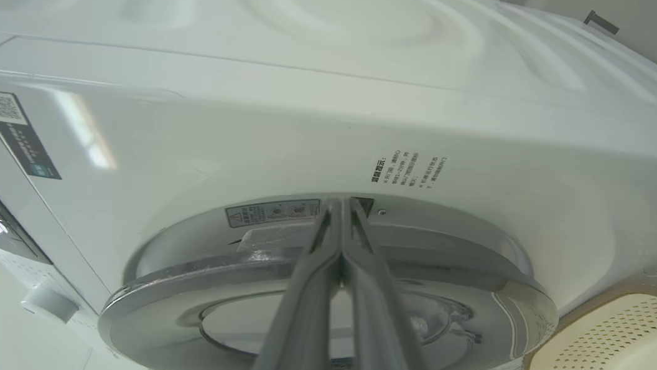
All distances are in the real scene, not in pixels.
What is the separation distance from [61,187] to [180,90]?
110mm

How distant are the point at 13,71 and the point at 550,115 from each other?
0.274 meters

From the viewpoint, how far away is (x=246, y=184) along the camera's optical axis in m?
0.178

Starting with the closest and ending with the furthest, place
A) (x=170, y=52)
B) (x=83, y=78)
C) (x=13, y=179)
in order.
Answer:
(x=83, y=78)
(x=170, y=52)
(x=13, y=179)

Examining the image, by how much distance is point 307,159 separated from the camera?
16.8 centimetres

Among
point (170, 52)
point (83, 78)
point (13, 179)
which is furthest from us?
point (13, 179)

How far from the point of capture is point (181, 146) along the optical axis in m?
0.156

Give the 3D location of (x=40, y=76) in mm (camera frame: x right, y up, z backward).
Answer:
(-124, 46, -126)

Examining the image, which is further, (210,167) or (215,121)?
(210,167)

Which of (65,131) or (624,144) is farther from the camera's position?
(624,144)

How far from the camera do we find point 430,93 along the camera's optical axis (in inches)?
6.55

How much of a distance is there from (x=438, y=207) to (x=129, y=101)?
0.569ft

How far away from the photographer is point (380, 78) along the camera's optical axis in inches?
6.52

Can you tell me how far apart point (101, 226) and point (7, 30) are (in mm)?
123

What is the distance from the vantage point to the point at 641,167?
17.5 cm

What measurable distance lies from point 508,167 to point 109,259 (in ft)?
0.946

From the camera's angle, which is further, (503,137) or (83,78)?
(503,137)

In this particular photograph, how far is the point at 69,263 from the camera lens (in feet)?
0.803

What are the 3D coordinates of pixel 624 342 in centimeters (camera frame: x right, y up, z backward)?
(32.9, -17.5, -32.5)

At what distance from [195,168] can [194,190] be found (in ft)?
0.063

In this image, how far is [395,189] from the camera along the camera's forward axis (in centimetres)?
18.0

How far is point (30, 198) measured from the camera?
0.185 m

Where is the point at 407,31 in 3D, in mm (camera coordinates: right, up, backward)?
(57, 111, -218)
